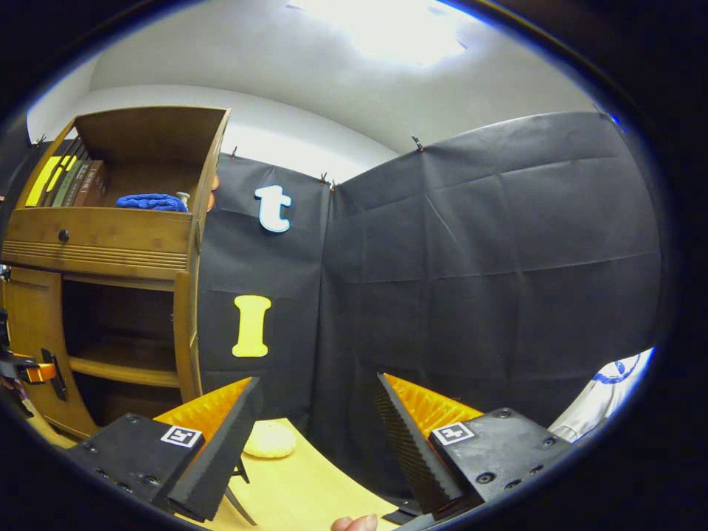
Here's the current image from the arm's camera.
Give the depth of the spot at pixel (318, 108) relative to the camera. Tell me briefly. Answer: The estimated depth of the spot at pixel (318, 108) from the camera is 69.9 in.
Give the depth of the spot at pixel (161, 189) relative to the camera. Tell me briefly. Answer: The estimated depth of the spot at pixel (161, 189) from the camera is 24.2 in.
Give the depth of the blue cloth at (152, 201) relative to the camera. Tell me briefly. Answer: The estimated depth of the blue cloth at (152, 201) from the camera is 14.6 in.
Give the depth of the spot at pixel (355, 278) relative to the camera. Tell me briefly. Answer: The estimated depth of the spot at pixel (355, 278) from the camera is 42.3 in.
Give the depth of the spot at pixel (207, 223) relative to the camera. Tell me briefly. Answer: The estimated depth of the spot at pixel (207, 223) from the camera is 33.5 in.
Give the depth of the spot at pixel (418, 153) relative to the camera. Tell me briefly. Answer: The estimated depth of the spot at pixel (418, 153) from the camera is 35.3 in.
